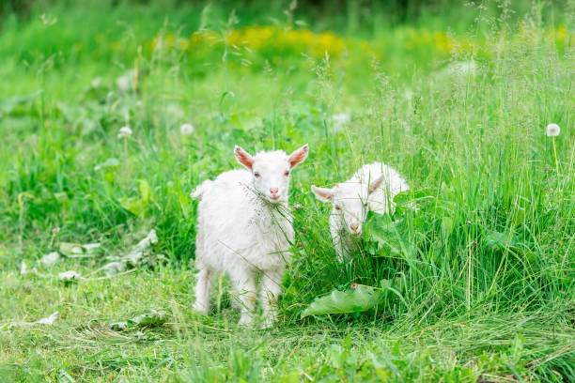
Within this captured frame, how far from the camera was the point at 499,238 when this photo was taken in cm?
664

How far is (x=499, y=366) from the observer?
5.50 meters

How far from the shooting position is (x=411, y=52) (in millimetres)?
18734

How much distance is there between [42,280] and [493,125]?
316cm

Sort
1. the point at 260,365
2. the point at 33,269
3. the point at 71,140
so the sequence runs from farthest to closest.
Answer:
the point at 71,140 → the point at 33,269 → the point at 260,365

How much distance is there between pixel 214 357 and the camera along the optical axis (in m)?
6.31

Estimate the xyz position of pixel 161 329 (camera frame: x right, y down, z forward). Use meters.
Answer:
(-0.67, 0.73, 7.43)

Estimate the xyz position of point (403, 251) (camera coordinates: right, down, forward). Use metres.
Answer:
(0.55, 0.28, 6.67)

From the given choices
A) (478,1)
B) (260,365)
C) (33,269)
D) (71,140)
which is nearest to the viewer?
(260,365)

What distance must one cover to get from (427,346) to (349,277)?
137 centimetres

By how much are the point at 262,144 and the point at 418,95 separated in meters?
1.41

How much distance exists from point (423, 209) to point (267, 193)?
825 mm

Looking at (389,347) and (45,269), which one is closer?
(389,347)

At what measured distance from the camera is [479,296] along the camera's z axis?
21.1ft

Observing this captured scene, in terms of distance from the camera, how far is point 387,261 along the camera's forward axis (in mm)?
7129

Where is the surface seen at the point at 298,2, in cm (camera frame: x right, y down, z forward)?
(19, -333, 2481)

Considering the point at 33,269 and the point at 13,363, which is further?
the point at 33,269

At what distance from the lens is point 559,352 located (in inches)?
221

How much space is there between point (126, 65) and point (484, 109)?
10442mm

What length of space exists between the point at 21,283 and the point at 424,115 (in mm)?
2803

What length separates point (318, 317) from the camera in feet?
22.5

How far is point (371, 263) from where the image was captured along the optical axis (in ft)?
23.5

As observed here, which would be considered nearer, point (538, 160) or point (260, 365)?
point (260, 365)
